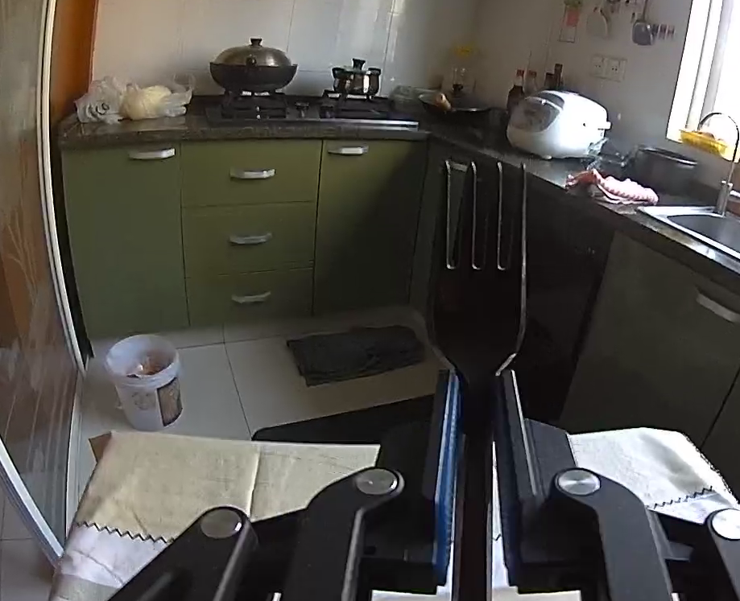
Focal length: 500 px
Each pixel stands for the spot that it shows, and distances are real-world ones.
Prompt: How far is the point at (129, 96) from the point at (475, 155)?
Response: About 1.19 meters

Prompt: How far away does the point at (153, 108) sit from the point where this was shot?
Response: About 1.49 meters

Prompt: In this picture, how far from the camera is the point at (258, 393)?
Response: About 1.59 meters

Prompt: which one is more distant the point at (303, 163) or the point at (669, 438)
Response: The point at (303, 163)

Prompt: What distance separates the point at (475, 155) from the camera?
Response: About 1.44 meters

